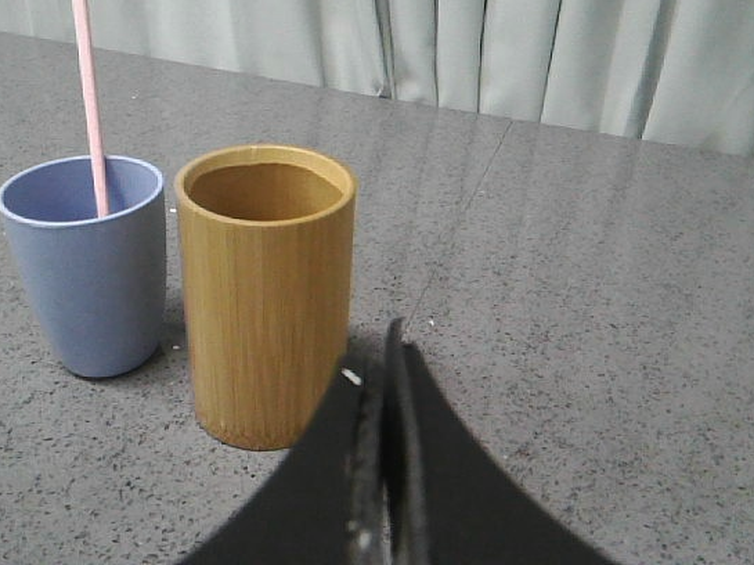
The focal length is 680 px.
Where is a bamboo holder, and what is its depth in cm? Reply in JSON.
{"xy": [266, 211], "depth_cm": 35.7}
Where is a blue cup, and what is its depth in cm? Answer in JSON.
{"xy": [93, 273], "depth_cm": 33.3}
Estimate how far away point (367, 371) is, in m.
0.10
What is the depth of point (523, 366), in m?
0.40
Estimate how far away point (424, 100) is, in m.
0.80
